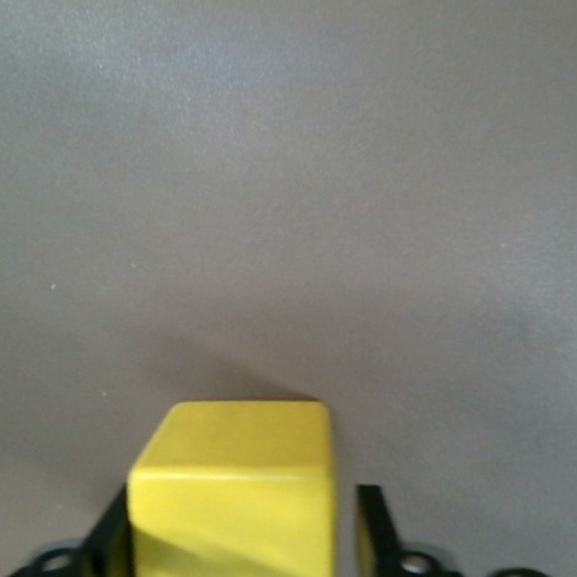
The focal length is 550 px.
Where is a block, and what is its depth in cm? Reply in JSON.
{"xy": [230, 482], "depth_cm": 12.7}
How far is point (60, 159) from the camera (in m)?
0.160
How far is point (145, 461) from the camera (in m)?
0.133
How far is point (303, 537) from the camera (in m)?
0.129
